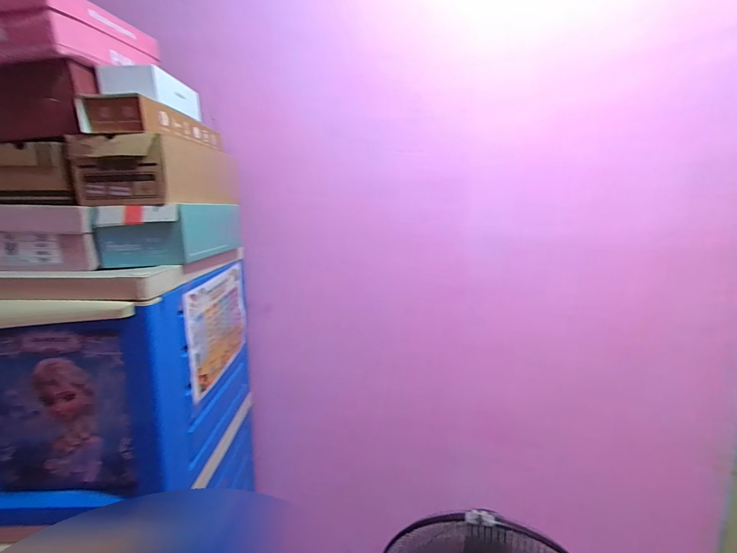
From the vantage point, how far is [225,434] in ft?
2.79

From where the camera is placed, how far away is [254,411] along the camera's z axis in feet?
3.52

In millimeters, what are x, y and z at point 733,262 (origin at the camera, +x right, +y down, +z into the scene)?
(984, -37, 1012)

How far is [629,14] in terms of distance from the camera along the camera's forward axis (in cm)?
95.4

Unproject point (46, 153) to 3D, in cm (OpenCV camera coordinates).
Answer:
(-52.7, -20.1, 61.5)

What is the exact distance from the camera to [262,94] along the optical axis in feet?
3.33

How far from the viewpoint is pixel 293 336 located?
1.13 m

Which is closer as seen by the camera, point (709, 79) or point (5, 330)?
point (5, 330)

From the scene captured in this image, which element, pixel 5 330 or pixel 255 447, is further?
pixel 255 447

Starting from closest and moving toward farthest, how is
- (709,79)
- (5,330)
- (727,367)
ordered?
(5,330) < (709,79) < (727,367)

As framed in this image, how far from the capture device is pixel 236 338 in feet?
3.00

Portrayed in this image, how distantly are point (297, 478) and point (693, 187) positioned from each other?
137.8 centimetres

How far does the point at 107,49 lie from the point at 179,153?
21.3 cm

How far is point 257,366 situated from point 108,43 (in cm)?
78.7

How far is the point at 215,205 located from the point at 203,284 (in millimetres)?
165

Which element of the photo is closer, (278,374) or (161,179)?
(161,179)

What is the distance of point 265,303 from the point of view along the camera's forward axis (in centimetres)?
103.1

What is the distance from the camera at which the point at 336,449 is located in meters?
1.19

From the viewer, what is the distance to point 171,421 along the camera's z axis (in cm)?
63.4

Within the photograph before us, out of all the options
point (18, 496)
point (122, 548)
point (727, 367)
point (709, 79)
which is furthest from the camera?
point (727, 367)

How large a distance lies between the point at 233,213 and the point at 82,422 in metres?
0.48

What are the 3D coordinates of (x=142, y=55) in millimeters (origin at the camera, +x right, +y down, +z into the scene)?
(-438, -428, 727)

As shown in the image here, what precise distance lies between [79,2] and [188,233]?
0.39 metres
